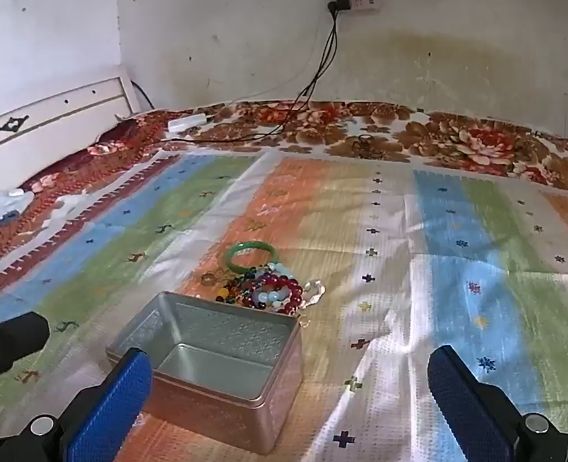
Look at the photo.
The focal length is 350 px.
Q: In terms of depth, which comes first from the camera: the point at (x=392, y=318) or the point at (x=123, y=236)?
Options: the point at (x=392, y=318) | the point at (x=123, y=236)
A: the point at (x=392, y=318)
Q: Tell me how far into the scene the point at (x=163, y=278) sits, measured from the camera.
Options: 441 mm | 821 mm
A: 441 mm
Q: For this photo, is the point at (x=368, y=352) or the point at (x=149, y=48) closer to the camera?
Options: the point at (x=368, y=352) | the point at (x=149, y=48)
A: the point at (x=368, y=352)
